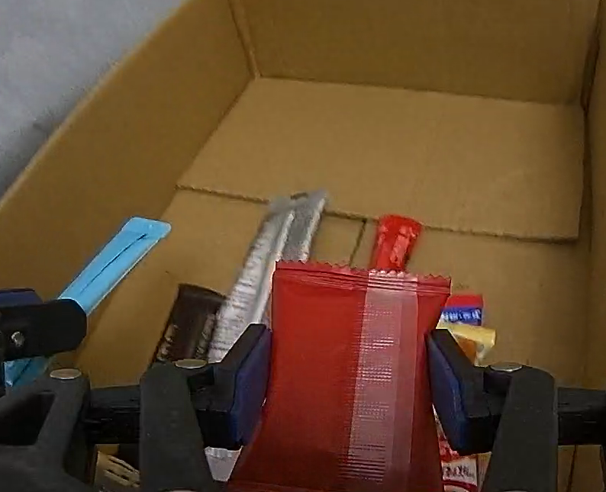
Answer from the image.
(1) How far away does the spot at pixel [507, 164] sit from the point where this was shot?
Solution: 339 millimeters
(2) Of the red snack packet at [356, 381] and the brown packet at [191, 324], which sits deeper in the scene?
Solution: The brown packet
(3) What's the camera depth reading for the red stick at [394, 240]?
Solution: 311 millimeters
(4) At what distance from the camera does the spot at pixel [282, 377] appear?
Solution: 136 millimeters
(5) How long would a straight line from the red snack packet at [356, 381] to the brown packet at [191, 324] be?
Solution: 180 millimeters
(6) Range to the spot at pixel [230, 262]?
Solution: 338 millimeters
